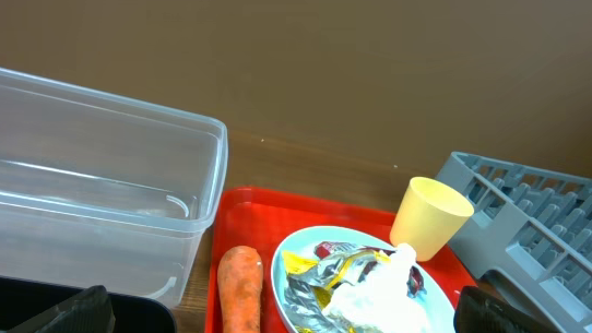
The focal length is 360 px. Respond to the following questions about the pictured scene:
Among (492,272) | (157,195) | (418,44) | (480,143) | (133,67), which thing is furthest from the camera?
(480,143)

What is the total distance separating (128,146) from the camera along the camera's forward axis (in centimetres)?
38.0

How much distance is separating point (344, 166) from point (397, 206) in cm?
11.7

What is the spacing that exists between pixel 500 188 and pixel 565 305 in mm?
244

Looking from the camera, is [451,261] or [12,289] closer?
[12,289]

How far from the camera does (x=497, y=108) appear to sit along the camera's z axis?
2.221ft

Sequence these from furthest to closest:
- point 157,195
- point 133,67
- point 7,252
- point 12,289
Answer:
1. point 133,67
2. point 157,195
3. point 7,252
4. point 12,289

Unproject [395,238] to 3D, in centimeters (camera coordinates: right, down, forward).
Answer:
(12.3, 8.9, 43.8)

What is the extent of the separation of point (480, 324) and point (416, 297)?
309mm

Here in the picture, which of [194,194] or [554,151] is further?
[554,151]

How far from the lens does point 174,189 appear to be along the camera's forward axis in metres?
0.405

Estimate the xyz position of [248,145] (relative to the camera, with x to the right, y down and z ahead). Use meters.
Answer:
(-0.078, -0.034, 0.581)

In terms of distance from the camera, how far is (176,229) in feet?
0.719

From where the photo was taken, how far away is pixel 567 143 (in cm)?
74.4

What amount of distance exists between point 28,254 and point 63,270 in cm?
2.6

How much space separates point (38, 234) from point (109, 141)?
0.168 meters

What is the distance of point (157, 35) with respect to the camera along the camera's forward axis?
1.723 feet

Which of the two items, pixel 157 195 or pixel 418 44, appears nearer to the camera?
pixel 157 195

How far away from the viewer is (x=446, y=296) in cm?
38.5

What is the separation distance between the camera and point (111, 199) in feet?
1.208

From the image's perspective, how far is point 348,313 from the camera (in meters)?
0.268

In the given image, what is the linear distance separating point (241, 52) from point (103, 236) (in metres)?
0.401

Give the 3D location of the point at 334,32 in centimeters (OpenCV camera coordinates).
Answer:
(6.0, -21.1, 56.5)
